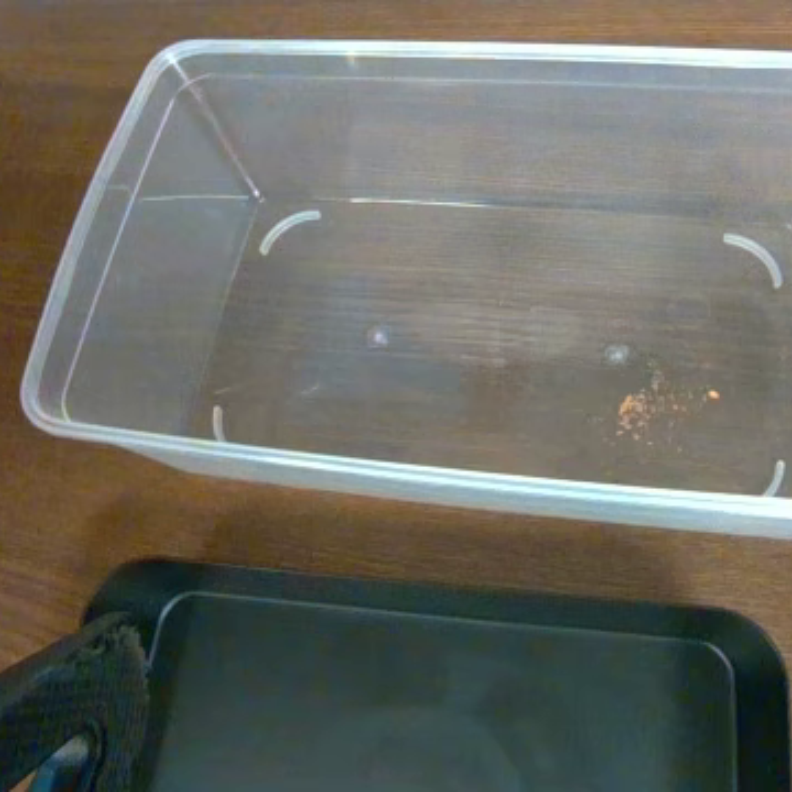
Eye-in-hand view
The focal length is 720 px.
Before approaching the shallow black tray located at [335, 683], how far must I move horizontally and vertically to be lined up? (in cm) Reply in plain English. The offset is 6.9cm to the left and 16.9cm down.
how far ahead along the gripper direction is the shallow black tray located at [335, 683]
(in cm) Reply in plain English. That'd be 14.6cm.
